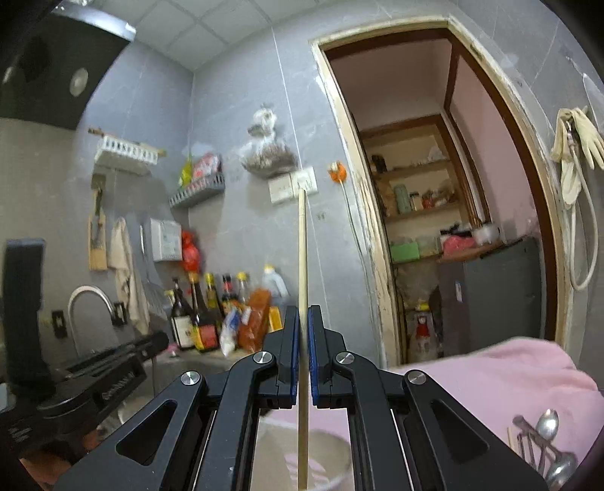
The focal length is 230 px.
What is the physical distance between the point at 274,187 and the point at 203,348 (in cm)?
59.3

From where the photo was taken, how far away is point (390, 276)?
0.689 meters

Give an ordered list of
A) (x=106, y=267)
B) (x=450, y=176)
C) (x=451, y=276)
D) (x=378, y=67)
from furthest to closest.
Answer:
(x=450, y=176), (x=378, y=67), (x=451, y=276), (x=106, y=267)

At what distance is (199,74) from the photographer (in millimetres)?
1050

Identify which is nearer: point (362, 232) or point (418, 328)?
point (362, 232)

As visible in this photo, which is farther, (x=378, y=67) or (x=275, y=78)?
(x=378, y=67)

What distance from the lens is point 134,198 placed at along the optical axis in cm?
72.6

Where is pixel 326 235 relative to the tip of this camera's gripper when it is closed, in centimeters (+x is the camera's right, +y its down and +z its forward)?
(8.2, -9.0, 59.7)

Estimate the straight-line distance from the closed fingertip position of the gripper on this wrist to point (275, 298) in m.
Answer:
0.578

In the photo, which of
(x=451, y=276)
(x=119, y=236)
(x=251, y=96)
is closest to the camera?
(x=119, y=236)

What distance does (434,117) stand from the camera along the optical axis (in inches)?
61.97

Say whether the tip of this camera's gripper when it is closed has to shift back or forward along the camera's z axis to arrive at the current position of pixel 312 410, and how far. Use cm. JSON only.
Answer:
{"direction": "forward", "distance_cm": 16.3}

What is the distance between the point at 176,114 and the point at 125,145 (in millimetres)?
520

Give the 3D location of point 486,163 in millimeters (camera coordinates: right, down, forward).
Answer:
(1278, -606, 1123)

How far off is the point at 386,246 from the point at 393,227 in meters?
1.290

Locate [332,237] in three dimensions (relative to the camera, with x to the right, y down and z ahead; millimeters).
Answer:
(101, -47, 718)

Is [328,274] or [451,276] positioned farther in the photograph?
[451,276]

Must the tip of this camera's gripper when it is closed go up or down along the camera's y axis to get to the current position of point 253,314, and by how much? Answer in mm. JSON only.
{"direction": "down", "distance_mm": 150}

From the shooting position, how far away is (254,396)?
6.1cm

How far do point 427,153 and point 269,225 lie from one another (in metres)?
1.772

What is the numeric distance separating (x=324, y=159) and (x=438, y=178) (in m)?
1.564

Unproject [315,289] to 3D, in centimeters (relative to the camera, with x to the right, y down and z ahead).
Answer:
(5.1, 12.0, 73.6)

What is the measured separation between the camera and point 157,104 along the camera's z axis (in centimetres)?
83.1

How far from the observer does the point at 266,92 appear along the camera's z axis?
82.9 centimetres

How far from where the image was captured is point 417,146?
1.786 m

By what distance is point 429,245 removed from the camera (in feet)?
5.512

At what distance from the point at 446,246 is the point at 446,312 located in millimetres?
554
